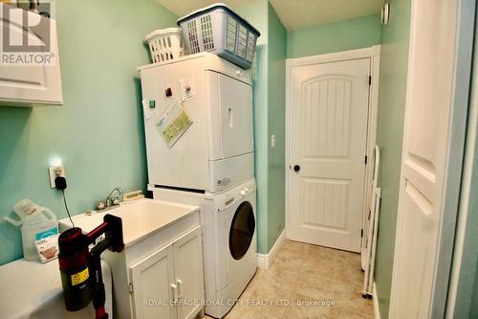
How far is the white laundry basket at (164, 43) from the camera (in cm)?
165.0
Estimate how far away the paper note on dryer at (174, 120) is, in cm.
158.7
